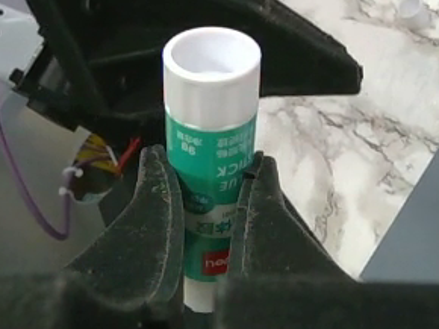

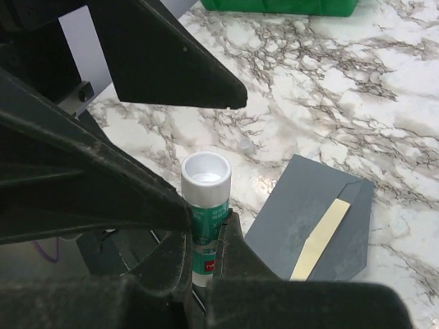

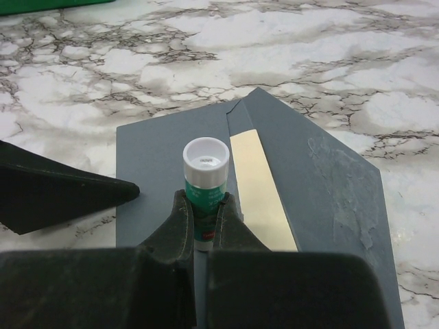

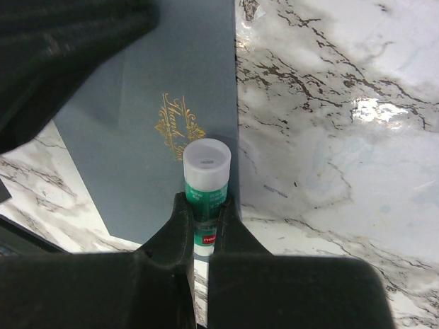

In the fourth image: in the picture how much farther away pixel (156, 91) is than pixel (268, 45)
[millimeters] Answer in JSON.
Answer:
{"value_mm": 27}
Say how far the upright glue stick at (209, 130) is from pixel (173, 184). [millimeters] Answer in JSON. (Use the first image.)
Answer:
{"value_mm": 13}
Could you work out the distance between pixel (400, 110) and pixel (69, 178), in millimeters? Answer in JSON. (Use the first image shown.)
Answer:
{"value_mm": 381}
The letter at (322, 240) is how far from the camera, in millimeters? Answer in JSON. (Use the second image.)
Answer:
{"value_mm": 419}
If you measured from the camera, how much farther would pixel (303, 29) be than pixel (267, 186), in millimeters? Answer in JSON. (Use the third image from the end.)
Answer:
{"value_mm": 125}
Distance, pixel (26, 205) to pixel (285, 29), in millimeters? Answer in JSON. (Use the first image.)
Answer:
{"value_mm": 587}
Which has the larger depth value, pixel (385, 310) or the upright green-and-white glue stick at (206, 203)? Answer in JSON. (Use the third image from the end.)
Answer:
{"value": "upright green-and-white glue stick at (206, 203)"}
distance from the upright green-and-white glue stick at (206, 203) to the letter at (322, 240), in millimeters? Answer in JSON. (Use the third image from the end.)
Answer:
{"value_mm": 341}
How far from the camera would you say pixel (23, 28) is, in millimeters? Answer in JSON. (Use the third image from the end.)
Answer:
{"value_mm": 134}
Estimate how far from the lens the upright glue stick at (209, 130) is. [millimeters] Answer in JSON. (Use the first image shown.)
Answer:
{"value_mm": 116}
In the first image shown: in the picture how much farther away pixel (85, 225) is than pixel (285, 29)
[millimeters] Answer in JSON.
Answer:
{"value_mm": 464}
